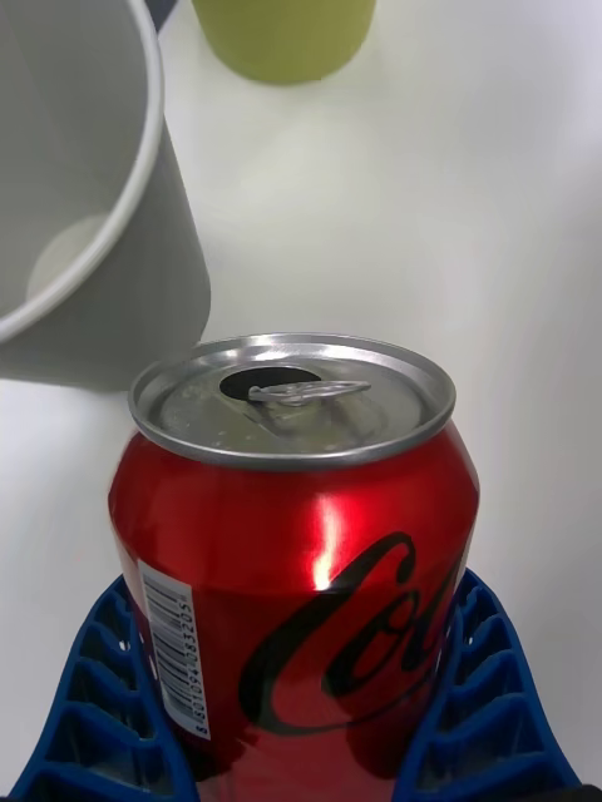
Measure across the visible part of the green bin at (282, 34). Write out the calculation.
Real size ≈ 13.3 cm
Opposite edges: (208, 42), (361, 42)
Size in pixels = 361 - 208 = 153 px
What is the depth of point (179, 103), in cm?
43.4
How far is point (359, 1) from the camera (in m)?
0.38
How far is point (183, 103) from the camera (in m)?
0.43
